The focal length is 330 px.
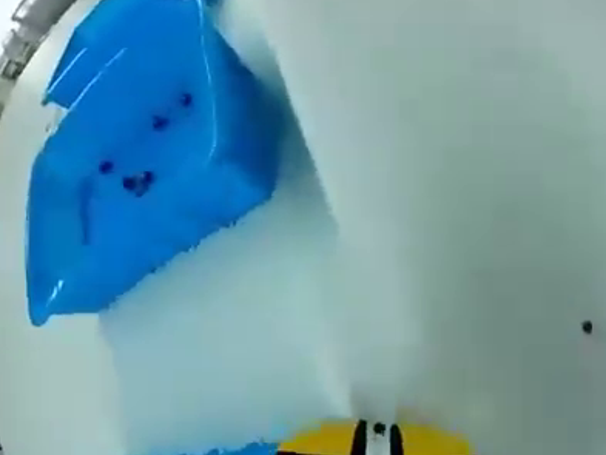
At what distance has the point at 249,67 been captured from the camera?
0.578ft

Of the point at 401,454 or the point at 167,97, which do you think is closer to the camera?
the point at 401,454

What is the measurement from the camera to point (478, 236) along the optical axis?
0.112 m

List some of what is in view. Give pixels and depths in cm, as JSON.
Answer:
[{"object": "tiny dark resistor", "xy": [378, 428], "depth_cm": 11.1}, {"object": "white table", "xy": [500, 153], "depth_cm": 11.5}]

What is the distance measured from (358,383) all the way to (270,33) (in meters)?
0.200

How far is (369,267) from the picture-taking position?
0.126 m

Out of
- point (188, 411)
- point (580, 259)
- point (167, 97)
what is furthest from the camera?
point (167, 97)

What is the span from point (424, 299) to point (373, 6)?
165 millimetres

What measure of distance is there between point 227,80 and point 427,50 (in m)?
0.096

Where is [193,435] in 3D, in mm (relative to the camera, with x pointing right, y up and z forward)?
(-66, -108, 144)

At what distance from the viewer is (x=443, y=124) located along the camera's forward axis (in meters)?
0.127

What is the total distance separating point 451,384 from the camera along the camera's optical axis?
104 mm

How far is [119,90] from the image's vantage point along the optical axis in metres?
0.166

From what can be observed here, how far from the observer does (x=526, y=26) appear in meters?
0.121

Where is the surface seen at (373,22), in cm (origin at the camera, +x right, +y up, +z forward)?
(3.2, 11.6, 15.3)

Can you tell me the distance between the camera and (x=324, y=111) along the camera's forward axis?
14.9cm

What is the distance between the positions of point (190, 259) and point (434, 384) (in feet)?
0.423

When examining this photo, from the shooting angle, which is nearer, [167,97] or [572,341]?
[572,341]
